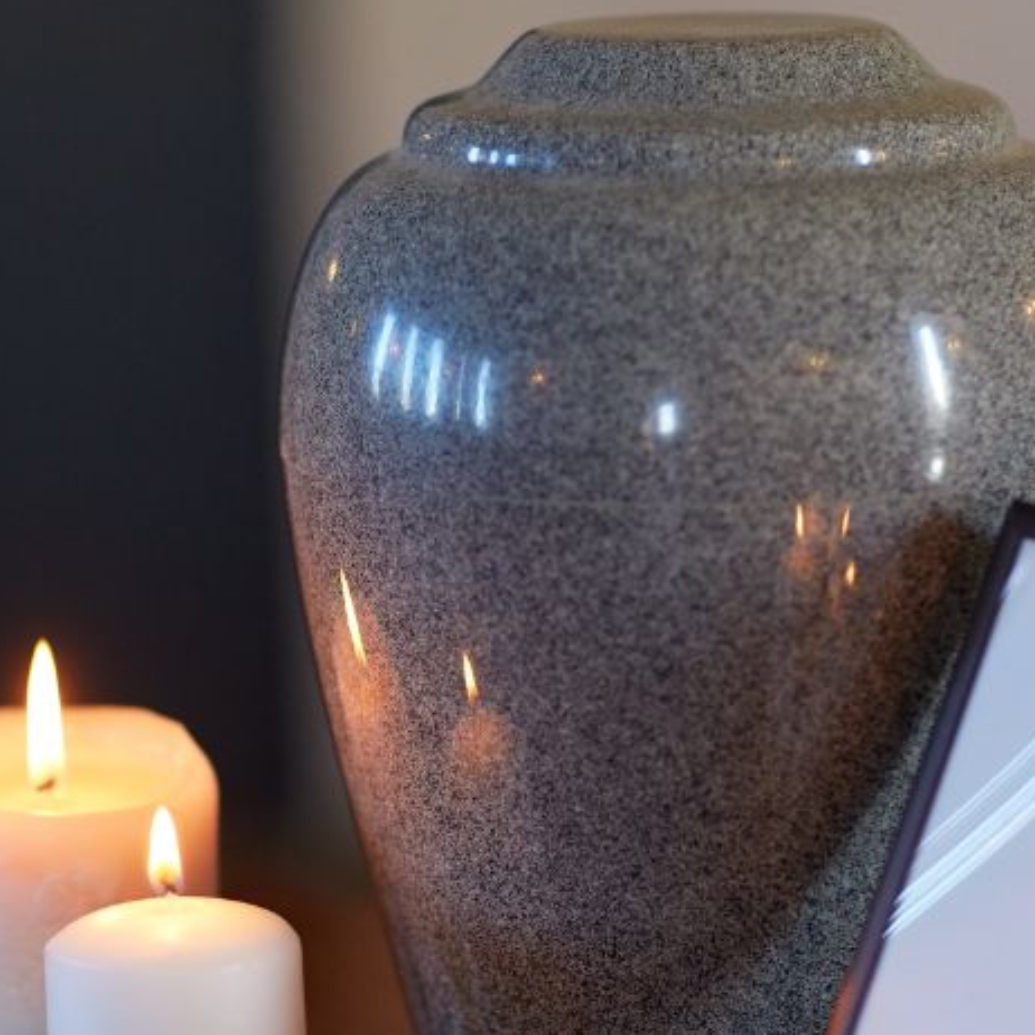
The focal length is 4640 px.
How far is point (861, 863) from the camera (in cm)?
99.2
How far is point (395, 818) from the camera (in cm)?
102.0
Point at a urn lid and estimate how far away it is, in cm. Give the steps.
Position in the image: (709, 99)
Edge pixels: (413, 117), (995, 99)
Span in the image = sqrt((995 - 413)**2 + (117 - 99)**2) = 582 px
Real span ~ 12.4 cm
Distance = focal length * real span / span in the image = 4640 * 12.4 / 582 = 98.9 cm
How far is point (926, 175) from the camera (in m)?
0.980
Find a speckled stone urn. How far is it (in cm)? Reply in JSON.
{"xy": [668, 563], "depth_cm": 96.0}
